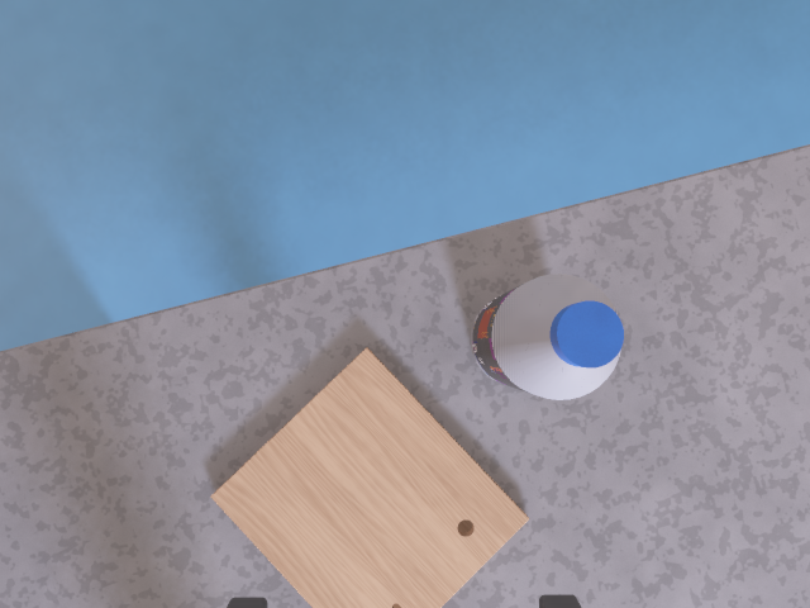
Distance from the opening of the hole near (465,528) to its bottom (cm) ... 1.0
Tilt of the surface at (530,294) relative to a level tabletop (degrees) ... 60
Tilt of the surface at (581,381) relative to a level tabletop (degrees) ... 60
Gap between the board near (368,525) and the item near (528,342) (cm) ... 4.9
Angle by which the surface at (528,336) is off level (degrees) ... 60
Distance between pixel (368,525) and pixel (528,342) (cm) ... 20.2
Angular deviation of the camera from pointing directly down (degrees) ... 4
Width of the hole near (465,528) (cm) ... 1.2
